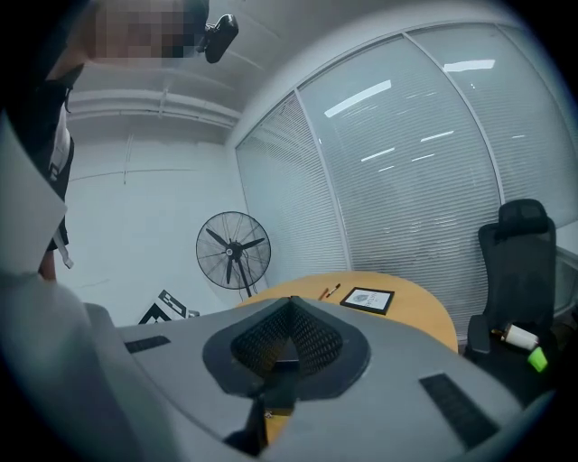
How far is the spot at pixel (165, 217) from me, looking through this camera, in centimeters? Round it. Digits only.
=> 115
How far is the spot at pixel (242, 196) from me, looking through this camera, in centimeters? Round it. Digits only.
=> 160
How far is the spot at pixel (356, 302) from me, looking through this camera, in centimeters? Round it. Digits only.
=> 51
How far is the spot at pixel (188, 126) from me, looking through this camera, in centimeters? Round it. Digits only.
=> 138
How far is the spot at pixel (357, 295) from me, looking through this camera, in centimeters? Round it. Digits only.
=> 56
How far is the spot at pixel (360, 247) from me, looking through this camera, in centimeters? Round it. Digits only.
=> 87
